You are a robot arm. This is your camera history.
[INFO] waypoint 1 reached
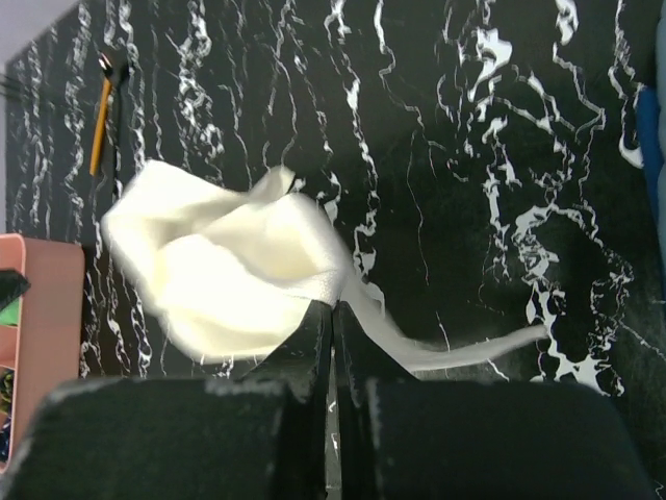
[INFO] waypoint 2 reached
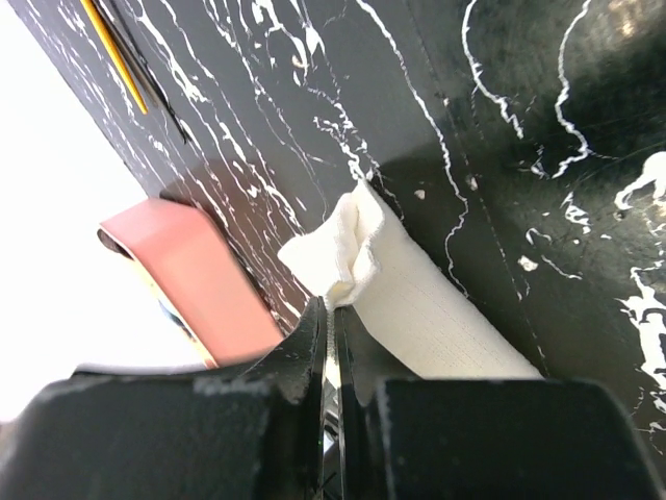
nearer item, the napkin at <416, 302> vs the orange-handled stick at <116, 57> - the napkin
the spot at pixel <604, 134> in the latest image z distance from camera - 102 millimeters
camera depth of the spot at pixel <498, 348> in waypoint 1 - 306 millimeters
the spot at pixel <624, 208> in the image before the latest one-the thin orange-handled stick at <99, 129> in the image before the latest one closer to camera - the spot at pixel <624, 208> in the image before the latest one
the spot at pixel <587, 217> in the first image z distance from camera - 282 millimeters
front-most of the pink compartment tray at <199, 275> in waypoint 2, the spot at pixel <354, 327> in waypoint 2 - the spot at pixel <354, 327> in waypoint 2
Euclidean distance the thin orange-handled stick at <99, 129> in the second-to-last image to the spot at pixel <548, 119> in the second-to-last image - 588 millimeters
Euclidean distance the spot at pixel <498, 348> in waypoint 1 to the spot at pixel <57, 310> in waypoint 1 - 563 millimeters
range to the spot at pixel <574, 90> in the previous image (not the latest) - 291 millimeters
